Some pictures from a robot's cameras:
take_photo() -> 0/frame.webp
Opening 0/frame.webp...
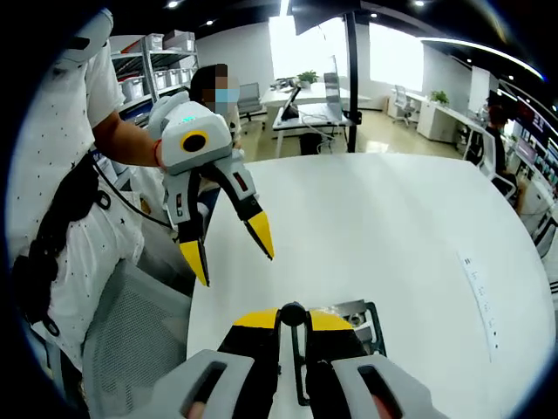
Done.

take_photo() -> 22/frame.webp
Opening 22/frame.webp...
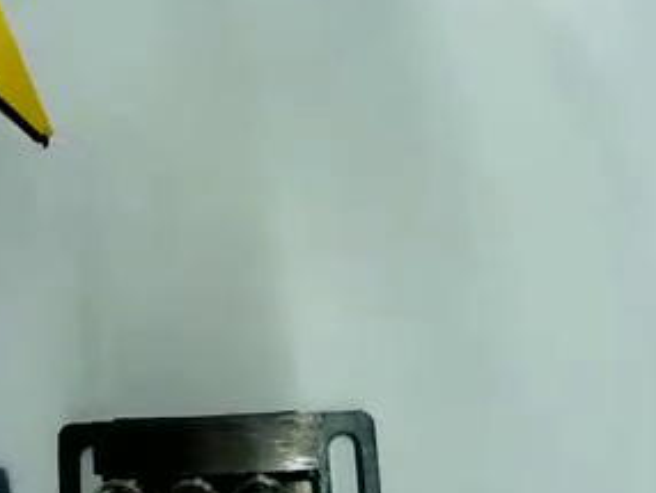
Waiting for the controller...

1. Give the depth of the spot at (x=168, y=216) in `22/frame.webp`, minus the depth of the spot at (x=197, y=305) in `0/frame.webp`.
-52 mm
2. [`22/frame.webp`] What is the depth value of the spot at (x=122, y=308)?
211 mm
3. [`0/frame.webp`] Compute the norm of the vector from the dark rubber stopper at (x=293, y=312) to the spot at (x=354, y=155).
610 mm
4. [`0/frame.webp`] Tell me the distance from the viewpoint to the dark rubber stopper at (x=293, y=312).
115 mm
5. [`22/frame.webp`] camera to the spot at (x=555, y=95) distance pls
317 mm
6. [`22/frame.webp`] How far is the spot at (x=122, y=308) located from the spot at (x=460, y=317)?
163 mm
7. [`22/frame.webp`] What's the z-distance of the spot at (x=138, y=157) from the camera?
247 mm
